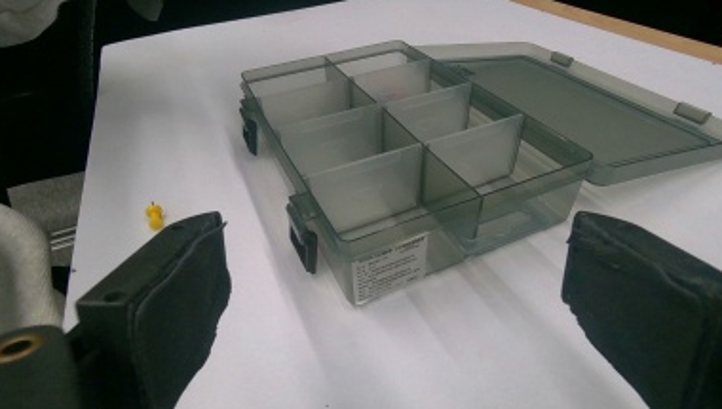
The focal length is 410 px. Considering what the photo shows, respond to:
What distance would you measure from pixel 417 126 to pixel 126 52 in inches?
15.34

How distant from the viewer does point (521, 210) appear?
191 millimetres

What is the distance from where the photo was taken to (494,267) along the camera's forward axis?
19.8 centimetres

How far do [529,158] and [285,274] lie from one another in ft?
0.485

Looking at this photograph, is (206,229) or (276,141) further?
(276,141)

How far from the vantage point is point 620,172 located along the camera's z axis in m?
0.218

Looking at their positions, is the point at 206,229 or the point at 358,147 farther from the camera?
the point at 358,147

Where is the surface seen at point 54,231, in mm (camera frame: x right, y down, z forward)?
(-943, 82, 1248)

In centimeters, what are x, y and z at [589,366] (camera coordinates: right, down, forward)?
(8.8, 6.2, 15.8)

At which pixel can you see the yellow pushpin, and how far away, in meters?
(154, 214), 0.231 meters

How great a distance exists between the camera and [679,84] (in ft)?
1.072

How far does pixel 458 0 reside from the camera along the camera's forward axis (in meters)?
0.541

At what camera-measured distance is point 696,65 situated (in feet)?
1.149

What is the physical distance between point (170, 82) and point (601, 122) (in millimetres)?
369

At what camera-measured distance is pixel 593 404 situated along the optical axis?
148 millimetres

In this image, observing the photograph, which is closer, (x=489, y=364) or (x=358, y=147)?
(x=489, y=364)

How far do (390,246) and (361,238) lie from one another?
1.3cm

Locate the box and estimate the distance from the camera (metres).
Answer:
[413, 168], 0.211 metres

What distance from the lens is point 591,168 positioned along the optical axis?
192 mm
